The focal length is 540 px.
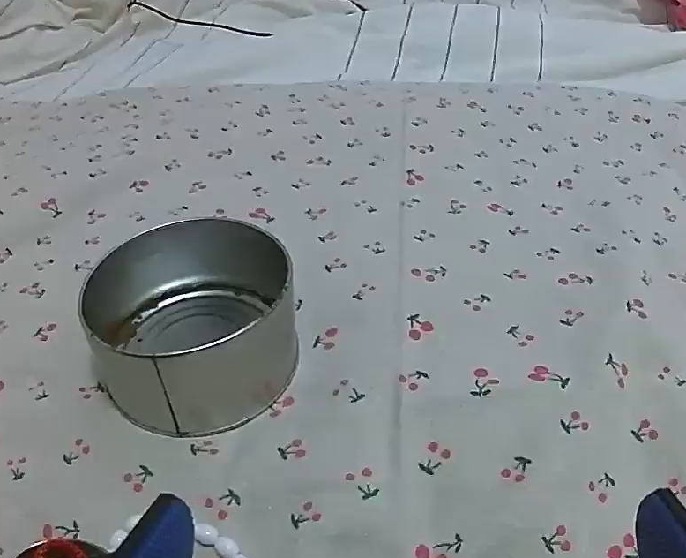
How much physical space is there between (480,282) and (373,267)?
6.0 centimetres

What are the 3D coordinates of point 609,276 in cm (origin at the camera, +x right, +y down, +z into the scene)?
(14.6, -0.4, 27.5)

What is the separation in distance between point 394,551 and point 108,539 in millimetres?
112

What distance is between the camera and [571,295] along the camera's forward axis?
26.7 cm

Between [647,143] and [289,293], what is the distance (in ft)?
1.186

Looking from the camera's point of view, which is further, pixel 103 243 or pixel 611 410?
pixel 103 243

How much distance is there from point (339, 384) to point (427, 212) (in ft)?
0.487

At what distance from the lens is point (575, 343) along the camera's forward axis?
23.9 cm

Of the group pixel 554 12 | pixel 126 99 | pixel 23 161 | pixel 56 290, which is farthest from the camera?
pixel 554 12

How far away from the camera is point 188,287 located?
0.283 metres

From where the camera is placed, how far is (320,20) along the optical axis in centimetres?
64.1

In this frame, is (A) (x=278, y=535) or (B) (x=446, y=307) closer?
(A) (x=278, y=535)

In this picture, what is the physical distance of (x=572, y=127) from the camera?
16.94 inches

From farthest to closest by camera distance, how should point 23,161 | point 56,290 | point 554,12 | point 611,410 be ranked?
1. point 554,12
2. point 23,161
3. point 56,290
4. point 611,410

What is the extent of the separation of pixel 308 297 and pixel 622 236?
0.645ft

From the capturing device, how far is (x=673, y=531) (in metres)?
0.079

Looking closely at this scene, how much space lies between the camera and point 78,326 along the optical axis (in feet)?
0.893

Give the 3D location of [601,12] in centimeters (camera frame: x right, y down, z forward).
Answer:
(40.7, -45.8, 75.1)

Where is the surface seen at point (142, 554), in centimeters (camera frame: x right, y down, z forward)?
(-3.8, 4.8, 8.4)

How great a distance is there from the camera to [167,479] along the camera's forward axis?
0.668 feet

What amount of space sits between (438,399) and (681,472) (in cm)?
11.2

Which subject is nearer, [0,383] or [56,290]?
[0,383]

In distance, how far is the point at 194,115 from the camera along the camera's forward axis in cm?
47.2
